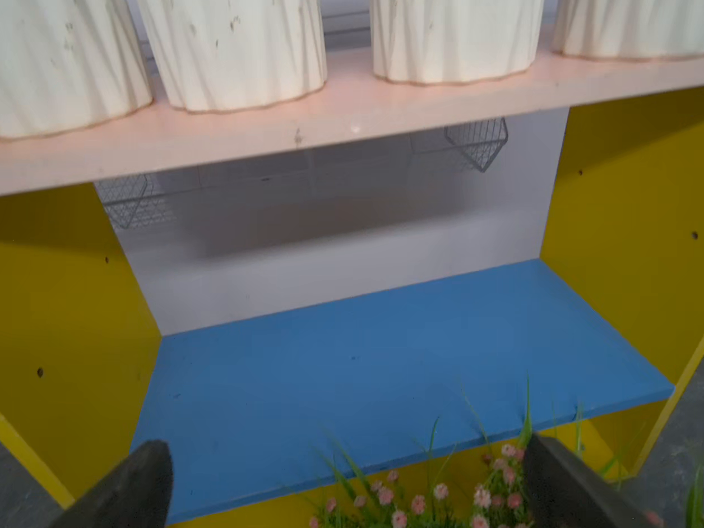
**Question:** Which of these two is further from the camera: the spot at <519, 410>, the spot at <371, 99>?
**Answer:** the spot at <519, 410>

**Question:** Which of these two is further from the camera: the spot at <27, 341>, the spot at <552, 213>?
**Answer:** the spot at <552, 213>

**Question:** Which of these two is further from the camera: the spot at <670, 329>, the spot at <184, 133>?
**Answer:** the spot at <670, 329>

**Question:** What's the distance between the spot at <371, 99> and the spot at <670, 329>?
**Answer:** ~33.7 cm

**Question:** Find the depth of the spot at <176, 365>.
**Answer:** ~41.4 cm

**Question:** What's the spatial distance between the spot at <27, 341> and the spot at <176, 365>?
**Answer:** ~18.5 cm

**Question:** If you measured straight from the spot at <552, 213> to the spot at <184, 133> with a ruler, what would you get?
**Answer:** ~43.3 cm

